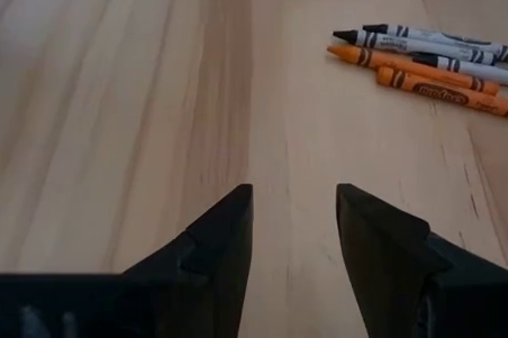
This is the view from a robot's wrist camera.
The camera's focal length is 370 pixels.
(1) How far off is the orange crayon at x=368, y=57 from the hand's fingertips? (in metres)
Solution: 0.118 metres.
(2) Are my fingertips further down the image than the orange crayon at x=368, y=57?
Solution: Yes.
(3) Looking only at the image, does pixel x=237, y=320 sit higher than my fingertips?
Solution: No.
